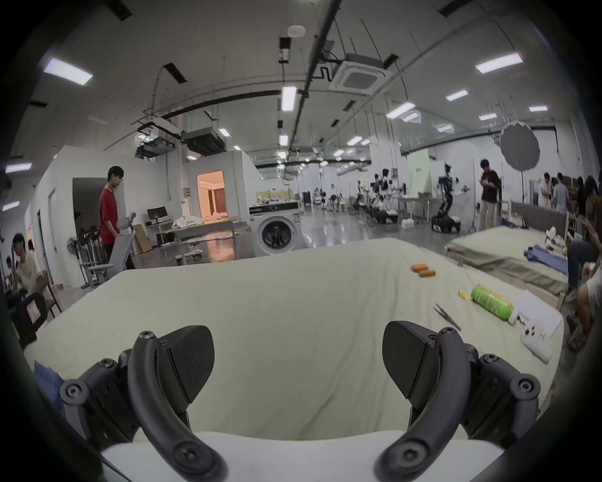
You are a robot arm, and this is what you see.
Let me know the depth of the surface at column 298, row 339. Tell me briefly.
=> Depth: 0.37 meters.
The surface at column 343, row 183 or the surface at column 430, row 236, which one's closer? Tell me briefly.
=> That would be the surface at column 430, row 236.
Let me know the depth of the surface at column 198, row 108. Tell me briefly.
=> I'd say 3.26 meters.
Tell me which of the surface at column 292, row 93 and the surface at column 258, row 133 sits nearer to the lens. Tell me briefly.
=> The surface at column 292, row 93 is nearer the lens.
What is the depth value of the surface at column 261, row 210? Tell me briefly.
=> The depth is 1.99 meters.
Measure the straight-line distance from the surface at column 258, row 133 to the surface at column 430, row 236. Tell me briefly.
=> Close to 8.51 meters.
